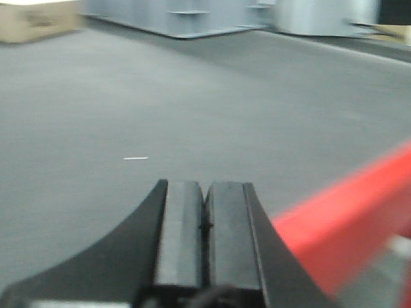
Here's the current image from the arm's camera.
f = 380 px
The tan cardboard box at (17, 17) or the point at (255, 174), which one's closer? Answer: the point at (255, 174)
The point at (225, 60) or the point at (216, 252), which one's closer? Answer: the point at (216, 252)
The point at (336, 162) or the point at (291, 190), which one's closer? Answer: the point at (291, 190)
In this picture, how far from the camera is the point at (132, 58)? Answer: 79.6 centimeters
